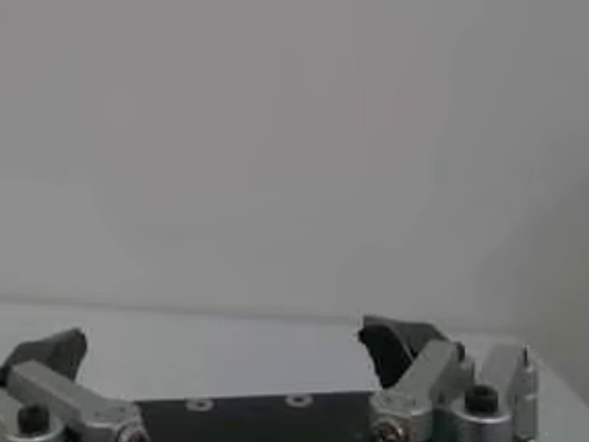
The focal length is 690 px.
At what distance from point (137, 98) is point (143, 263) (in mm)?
138

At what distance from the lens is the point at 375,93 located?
544mm

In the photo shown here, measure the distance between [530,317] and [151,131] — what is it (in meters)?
0.353

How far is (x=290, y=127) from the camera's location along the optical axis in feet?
1.786

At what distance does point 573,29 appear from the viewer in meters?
0.545

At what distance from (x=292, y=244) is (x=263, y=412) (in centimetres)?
41.5

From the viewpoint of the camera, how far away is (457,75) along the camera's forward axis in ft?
1.792

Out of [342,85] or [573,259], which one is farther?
[573,259]

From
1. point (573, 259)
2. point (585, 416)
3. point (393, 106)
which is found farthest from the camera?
point (573, 259)

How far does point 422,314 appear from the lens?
60.6 centimetres

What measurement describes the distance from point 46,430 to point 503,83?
1.594 feet

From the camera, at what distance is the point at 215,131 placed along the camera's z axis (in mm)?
539

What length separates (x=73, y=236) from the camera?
21.77 inches

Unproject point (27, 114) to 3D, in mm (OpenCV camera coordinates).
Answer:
(-213, -85, 519)

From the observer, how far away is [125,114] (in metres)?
0.527

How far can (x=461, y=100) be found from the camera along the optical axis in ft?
1.812

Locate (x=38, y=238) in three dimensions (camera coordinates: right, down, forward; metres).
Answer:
(-0.214, 0.015, 0.550)

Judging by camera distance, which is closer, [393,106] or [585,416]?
[585,416]

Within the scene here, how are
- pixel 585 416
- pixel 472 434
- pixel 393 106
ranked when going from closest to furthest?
1. pixel 472 434
2. pixel 585 416
3. pixel 393 106

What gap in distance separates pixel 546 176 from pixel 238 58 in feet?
0.863

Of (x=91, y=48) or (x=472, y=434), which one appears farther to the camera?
(x=91, y=48)

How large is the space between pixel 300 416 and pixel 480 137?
443 mm

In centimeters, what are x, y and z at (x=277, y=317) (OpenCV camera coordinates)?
(-1.6, 8.0, 59.1)
